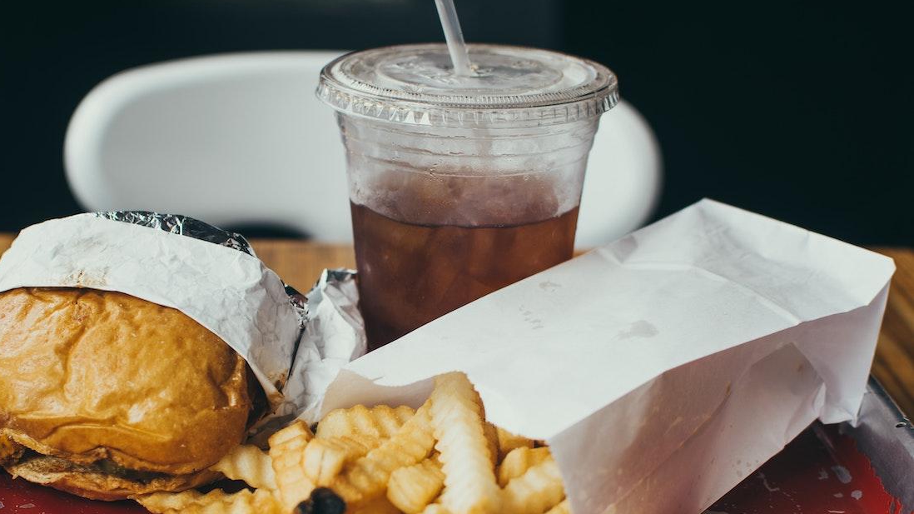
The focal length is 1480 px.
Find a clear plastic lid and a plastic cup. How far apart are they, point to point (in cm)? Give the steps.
Clear plastic lid: pixel (472, 95), depth ~ 49.3 cm
Plastic cup: pixel (459, 170), depth ~ 50.6 cm
Difference across the image ~ 2.4 cm
Depth difference = 50.6 - 49.3 = 1.3 cm
Total distance = sqrt(difference across the image**2 + depth difference**2) = sqrt(2.4**2 + 1.3**2) = 2.7 cm
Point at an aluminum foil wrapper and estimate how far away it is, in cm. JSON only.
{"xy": [199, 291], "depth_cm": 46.9}
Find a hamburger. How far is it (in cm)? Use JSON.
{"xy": [100, 392], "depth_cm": 44.2}
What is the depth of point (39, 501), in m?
0.469
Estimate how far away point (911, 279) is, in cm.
67.4
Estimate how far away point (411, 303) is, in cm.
53.3
